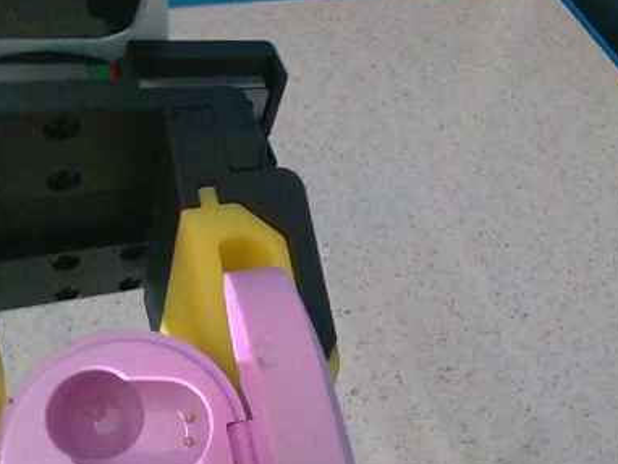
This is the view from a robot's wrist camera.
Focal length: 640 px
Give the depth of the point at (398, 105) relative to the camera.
Depth: 62.8 cm.

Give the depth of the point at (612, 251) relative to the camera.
Depth: 54.1 cm.

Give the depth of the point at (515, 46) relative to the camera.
Depth: 71.1 cm.

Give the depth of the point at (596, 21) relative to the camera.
Depth: 78.1 cm.

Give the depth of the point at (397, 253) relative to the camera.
Depth: 51.6 cm.

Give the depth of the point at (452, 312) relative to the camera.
Depth: 48.5 cm.

